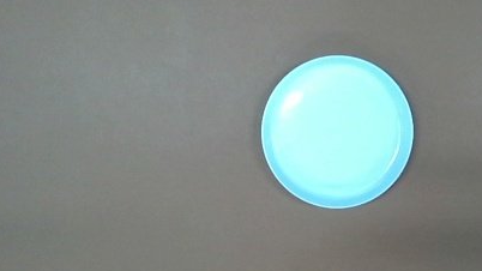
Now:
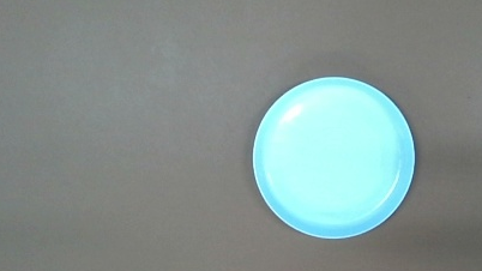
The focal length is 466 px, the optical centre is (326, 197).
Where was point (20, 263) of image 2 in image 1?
[41, 233]
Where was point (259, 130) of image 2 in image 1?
[267, 106]
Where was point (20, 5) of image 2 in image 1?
out of view
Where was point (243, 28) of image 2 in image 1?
[253, 9]
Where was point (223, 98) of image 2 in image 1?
[233, 76]
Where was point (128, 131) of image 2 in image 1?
[144, 107]
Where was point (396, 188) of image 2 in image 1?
[395, 161]
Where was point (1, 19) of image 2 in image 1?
[25, 2]
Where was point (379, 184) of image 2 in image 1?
[380, 157]
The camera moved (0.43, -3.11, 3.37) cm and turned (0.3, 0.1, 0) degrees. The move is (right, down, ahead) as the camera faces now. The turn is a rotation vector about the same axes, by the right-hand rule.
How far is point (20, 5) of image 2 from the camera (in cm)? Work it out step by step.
Same point in image 1: out of view, so can't triangulate
Depth: about 52.7 cm
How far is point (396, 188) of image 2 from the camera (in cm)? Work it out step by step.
Same point in image 1: (395, 161)
Lens distortion: small
Without the rotation = (395, 161) rotated by (-0.3, -0.1, 0) degrees = (394, 163)
Parallax in y = 163 - 188 = -25 px
Pixels from centre = 163 - 197 = -34 px
Depth = (focal length * move down - pixels from centre * move ahead) / parallax = (466 * (-3.11) - (-34) * 3.37) / (-25) = (-1449.26 - (-114.58)) / (-25) = -1334.68 / (-25) = 53.4 cm
